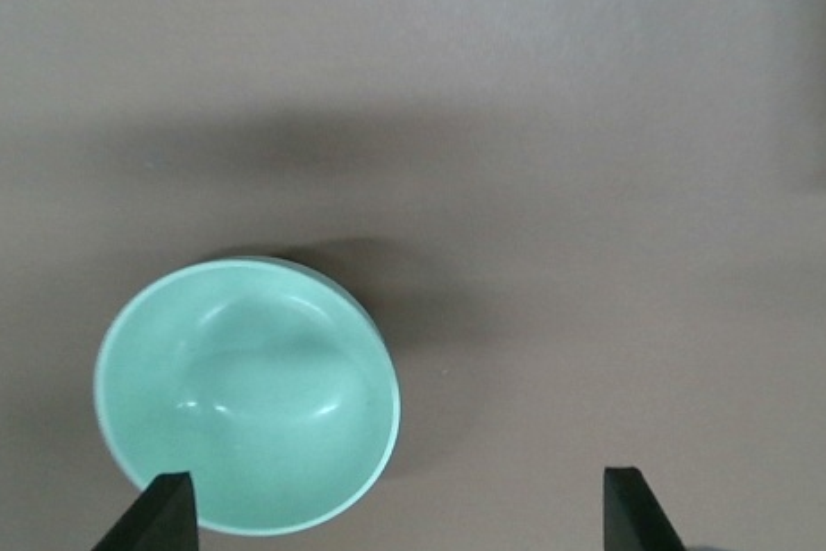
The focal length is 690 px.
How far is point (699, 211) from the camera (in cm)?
33.5
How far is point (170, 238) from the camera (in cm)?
33.8
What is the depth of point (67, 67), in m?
0.317
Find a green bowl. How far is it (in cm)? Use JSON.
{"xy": [245, 374], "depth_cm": 34.7}
